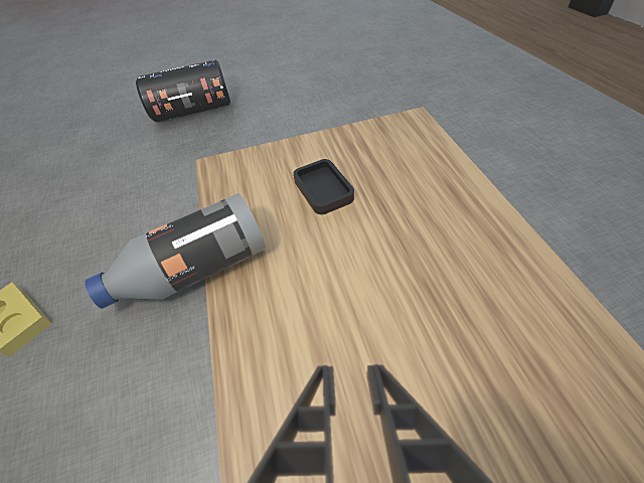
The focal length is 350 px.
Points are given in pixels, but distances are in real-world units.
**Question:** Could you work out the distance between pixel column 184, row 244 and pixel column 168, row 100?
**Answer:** About 30.7 cm.

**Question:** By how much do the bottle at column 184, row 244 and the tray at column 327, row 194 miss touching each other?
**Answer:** About 7.1 cm.

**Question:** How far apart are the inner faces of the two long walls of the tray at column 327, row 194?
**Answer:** About 4.1 cm.

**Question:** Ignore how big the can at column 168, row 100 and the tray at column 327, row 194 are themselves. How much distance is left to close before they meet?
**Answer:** About 20.0 cm.

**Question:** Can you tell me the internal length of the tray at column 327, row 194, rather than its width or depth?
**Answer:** About 6.5 cm.

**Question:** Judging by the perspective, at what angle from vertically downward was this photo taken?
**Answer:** About 39 deg.

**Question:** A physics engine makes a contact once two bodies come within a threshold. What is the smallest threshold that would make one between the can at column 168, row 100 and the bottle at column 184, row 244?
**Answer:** About 24.4 cm.

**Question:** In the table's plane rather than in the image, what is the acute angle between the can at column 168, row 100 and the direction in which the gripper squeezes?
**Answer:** About 17 deg.

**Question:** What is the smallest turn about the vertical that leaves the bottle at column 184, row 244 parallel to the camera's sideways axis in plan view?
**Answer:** About 30 deg.

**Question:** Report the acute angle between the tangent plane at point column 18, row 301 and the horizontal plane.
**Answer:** About 1 deg.

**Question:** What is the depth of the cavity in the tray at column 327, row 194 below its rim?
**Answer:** About 0.9 cm.

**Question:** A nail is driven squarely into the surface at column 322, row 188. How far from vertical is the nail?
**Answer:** About 0 deg.

